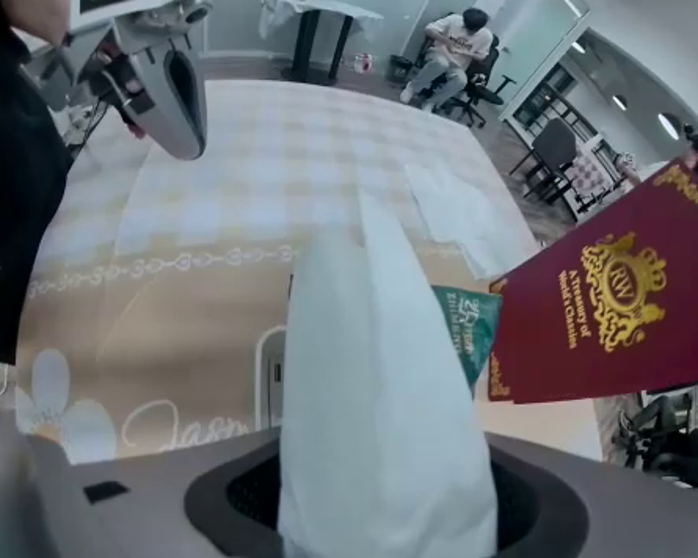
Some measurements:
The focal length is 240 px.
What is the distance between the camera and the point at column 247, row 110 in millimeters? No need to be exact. 348 mm
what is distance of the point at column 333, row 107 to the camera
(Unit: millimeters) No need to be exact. 407 mm
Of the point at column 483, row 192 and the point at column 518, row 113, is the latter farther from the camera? yep
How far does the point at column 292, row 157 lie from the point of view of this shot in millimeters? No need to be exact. 317 mm
